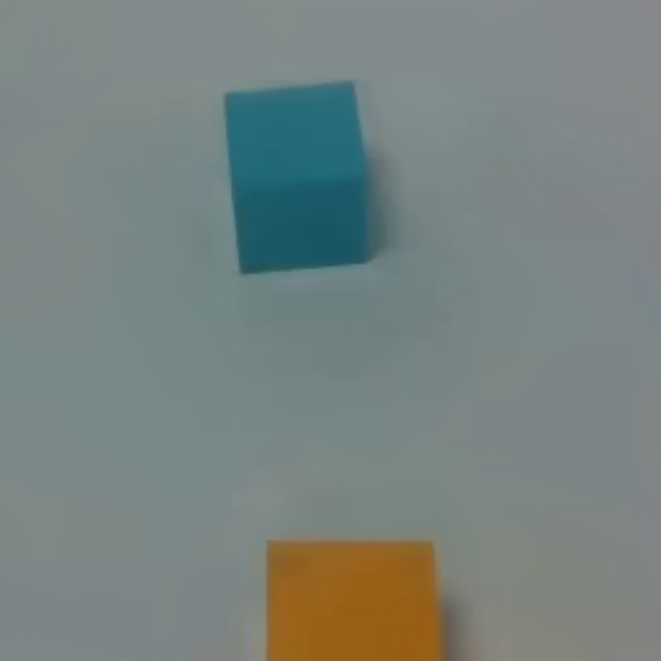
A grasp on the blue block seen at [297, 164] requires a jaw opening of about 3.9 cm.
